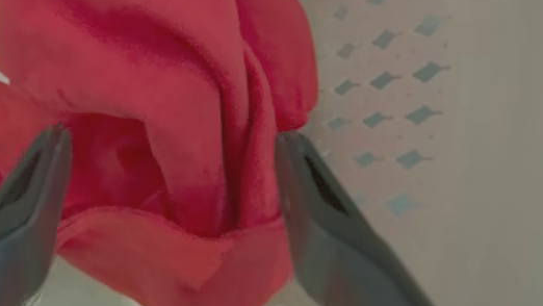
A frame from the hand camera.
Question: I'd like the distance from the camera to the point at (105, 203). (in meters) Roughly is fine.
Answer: 0.13

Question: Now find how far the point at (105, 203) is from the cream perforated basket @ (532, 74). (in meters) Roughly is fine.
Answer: 0.10

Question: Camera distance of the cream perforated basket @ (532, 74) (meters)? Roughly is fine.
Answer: 0.13

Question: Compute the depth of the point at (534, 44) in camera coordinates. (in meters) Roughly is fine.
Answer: 0.13

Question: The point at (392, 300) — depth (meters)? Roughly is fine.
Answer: 0.07

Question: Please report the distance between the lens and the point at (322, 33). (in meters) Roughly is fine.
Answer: 0.18

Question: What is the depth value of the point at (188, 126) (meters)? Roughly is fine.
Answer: 0.11

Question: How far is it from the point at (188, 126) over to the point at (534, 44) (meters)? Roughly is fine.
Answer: 0.08

